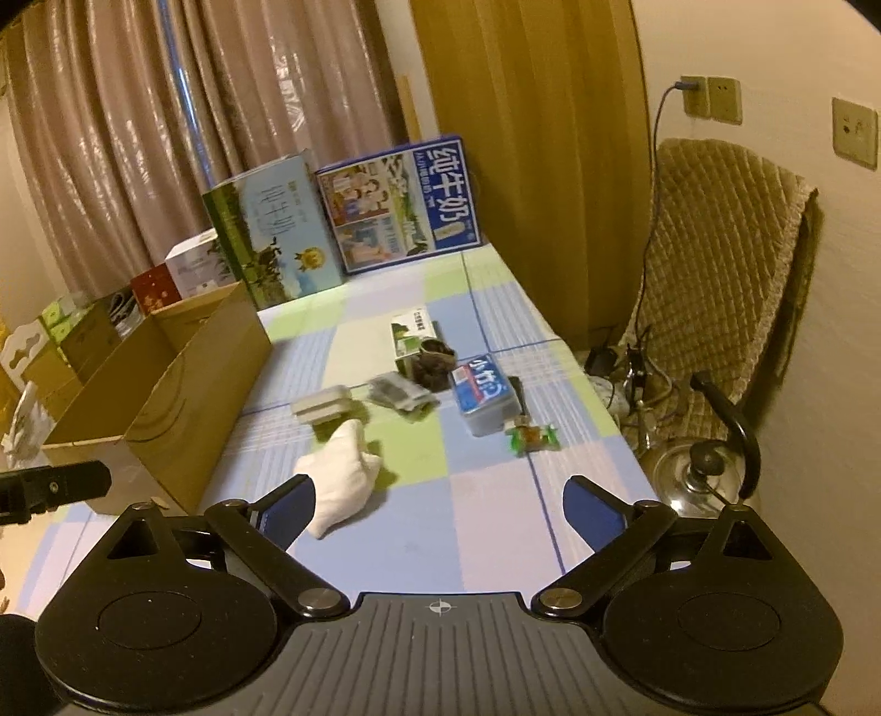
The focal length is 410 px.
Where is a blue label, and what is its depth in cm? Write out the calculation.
Location: (478, 381)
Opposite edges: (455, 392), (502, 371)
Span in pixels = sqrt((502 - 455)**2 + (392 - 371)**2) = 51 px
True span ~ 5.2 cm
Depth = focal length * true span / span in pixels = 410 * 5.2 / 51 = 41.8 cm
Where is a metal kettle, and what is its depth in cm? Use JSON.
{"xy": [692, 473], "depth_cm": 44.8}
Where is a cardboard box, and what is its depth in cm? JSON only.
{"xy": [157, 413], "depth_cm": 35.8}
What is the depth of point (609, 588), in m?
0.058
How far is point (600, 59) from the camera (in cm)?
65.3
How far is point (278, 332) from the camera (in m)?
0.689
